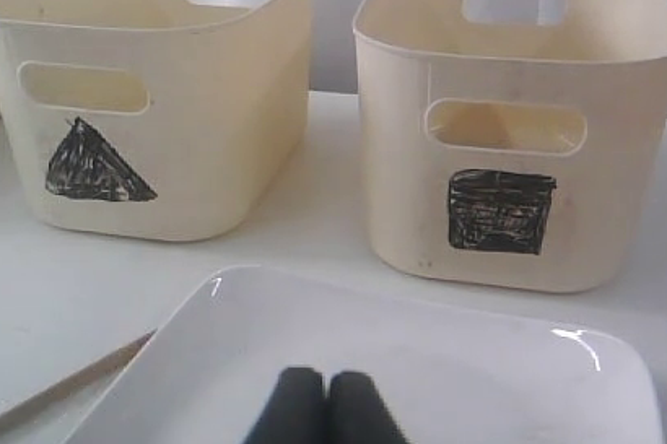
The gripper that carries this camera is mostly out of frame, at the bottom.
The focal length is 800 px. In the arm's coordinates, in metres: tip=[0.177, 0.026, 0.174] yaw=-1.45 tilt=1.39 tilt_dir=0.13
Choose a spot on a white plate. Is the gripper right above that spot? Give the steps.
White plate: pixel (527, 413)
Going straight down, the gripper lands: below the image
Offset right in the image ≈ 0.086 m
Offset up in the image ≈ 0.181 m
Image right, in the arm's axes = (cos(yaw), sin(yaw)) = (cos(-1.45), sin(-1.45)) = (0.121, -0.993)
Image up, in the arm's axes = (-sin(yaw), cos(yaw)) = (0.993, 0.121)
Move = offset right × image right + offset up × image up = 0.086 × (0.121, -0.993) + 0.181 × (0.993, 0.121) = (0.190, -0.063) m
Target = tip + move = (0.177, 0.026) + (0.190, -0.063) = (0.367, -0.037) m
Length of the move = √(0.190² + (-0.063)²) = 0.200 m
Lined up (within 0.02 m)? 0.200 ≥ 0.02, so no
